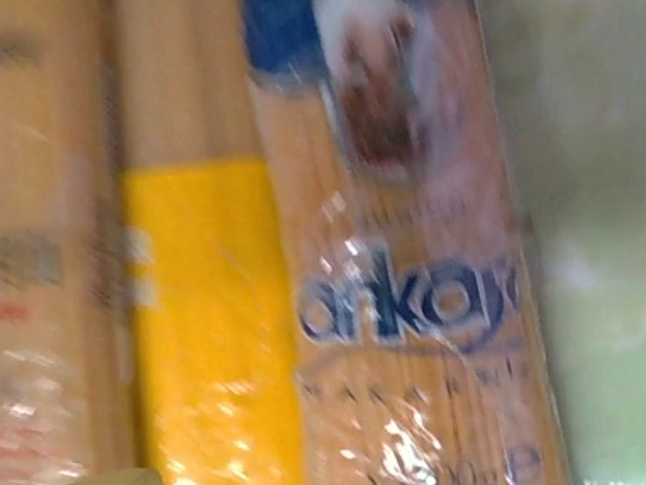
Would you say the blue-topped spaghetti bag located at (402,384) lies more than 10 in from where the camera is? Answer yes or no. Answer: No
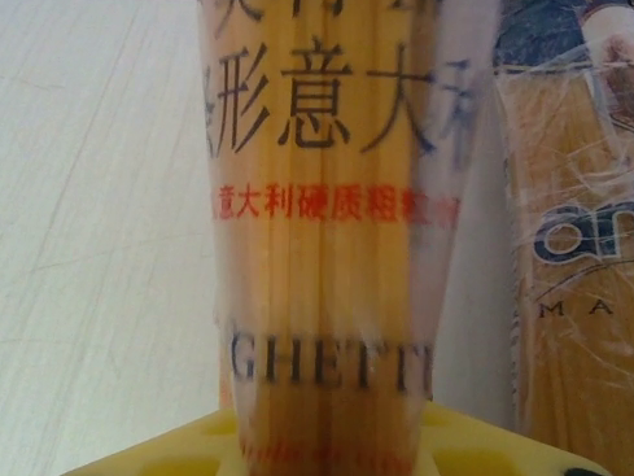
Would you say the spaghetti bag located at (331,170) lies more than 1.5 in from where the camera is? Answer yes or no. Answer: Yes
